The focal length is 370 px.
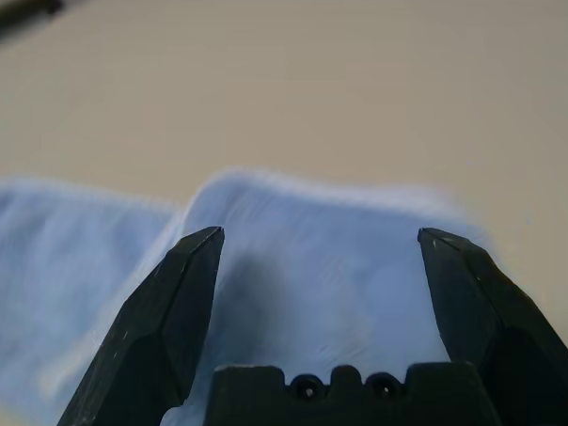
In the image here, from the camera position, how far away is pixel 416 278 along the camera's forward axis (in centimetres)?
15.0

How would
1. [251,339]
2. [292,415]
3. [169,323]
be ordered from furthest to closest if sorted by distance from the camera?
[251,339], [169,323], [292,415]

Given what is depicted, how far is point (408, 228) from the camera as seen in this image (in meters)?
0.16

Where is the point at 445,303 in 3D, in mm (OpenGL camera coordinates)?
(44, -25, -102)

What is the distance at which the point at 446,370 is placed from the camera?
0.07 m

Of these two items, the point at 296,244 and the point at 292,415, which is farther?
the point at 296,244

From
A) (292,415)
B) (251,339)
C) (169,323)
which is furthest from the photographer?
(251,339)

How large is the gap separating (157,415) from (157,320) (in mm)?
23

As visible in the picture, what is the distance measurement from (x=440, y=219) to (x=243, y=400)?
5.16 inches

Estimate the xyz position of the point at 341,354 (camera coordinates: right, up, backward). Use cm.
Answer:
(2.1, -5.1, -13.4)

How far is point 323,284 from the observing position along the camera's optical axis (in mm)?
156

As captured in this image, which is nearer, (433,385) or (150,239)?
(433,385)

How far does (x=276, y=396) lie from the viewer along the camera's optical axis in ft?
0.20

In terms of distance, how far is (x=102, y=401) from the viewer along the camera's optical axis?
65 mm

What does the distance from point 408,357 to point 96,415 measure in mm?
101

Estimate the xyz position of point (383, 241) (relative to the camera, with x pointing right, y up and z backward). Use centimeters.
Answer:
(4.3, -1.2, -16.2)

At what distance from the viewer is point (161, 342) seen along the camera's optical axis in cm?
7.7

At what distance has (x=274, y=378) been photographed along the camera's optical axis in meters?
0.07

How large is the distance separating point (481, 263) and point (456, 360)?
0.03m

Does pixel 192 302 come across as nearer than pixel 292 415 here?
No

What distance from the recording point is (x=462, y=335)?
92 millimetres

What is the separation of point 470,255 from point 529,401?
0.04 m

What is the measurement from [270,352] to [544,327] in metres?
0.09
